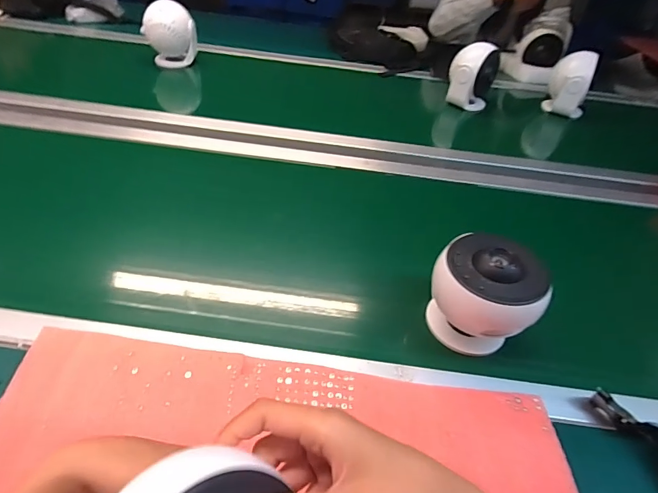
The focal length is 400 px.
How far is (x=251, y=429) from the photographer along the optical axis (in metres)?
0.21

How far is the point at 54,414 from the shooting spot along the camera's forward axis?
345mm

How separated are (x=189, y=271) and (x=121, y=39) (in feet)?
2.72

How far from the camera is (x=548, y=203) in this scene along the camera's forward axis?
128.8 cm

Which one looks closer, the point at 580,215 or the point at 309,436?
the point at 309,436

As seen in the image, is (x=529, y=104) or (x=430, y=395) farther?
(x=529, y=104)

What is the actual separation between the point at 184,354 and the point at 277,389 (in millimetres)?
104

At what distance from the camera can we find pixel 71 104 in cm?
82.1

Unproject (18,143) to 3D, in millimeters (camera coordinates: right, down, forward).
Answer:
(-907, -298, 1145)

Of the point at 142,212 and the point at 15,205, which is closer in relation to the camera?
the point at 15,205

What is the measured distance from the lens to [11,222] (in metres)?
1.20

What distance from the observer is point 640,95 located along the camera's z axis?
1.28m

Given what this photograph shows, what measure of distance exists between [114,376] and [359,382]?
0.808 feet

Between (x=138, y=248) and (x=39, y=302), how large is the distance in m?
0.37

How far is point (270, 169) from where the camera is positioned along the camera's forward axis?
60.46 inches

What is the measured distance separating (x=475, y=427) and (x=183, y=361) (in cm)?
29.7

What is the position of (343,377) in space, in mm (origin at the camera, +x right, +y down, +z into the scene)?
(15, 137, 409)

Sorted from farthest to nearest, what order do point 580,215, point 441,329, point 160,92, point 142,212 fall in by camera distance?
point 142,212, point 580,215, point 160,92, point 441,329

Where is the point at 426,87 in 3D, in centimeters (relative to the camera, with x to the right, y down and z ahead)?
(35.3, -57.7, 151.5)

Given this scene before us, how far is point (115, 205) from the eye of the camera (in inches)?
54.57

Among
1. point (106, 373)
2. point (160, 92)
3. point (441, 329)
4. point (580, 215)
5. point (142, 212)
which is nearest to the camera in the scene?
point (106, 373)

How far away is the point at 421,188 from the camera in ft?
4.81

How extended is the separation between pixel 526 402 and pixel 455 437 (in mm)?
94
